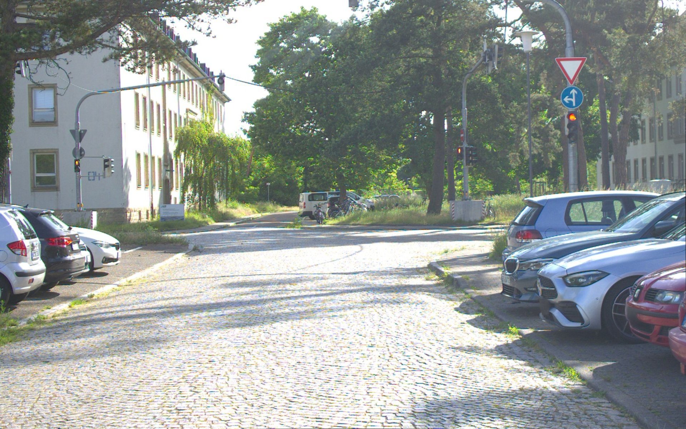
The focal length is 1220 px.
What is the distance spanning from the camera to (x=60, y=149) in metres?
65.7

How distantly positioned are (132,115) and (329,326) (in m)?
53.0

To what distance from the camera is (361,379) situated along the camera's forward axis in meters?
9.99

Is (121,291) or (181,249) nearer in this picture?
(121,291)

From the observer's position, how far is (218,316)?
608 inches

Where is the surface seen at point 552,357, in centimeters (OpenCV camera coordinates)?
(205, 141, 1183)

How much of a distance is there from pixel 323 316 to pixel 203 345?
301 cm

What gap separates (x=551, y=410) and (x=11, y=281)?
9934 mm

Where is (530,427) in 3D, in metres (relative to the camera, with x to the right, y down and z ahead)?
(1.26, 1.44, 8.16)

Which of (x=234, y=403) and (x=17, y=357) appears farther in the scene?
(x=17, y=357)

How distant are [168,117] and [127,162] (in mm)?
13588

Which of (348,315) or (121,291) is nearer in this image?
(348,315)

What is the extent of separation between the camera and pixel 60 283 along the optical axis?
822 inches

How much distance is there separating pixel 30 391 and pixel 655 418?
4.91 m

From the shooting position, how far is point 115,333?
14086mm

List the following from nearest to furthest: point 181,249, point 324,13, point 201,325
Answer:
point 201,325, point 181,249, point 324,13

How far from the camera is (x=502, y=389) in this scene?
9.72 metres

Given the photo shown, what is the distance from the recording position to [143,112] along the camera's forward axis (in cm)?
6899

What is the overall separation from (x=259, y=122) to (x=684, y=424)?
6890 centimetres

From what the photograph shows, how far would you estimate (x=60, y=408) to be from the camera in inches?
352

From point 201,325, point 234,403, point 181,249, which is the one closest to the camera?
point 234,403

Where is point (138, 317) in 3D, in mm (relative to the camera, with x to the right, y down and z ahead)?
(-2608, 1379, 15828)

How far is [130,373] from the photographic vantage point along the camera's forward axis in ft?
34.9
